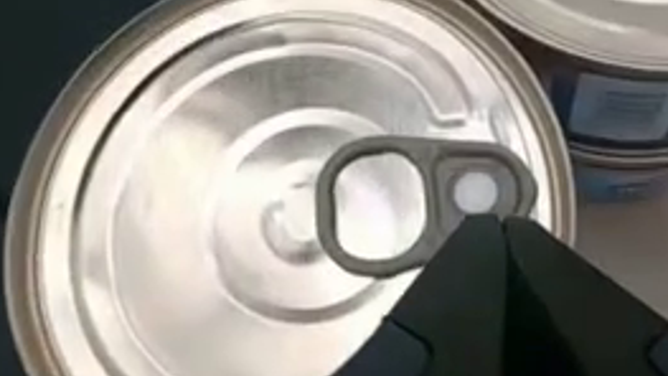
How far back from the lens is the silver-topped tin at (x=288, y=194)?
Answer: About 0.130 m
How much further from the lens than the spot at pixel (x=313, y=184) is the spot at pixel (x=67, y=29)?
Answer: About 0.165 m
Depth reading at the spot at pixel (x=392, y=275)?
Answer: About 0.121 m
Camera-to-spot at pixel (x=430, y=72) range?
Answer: About 0.131 m
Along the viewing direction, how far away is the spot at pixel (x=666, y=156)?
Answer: About 0.160 m
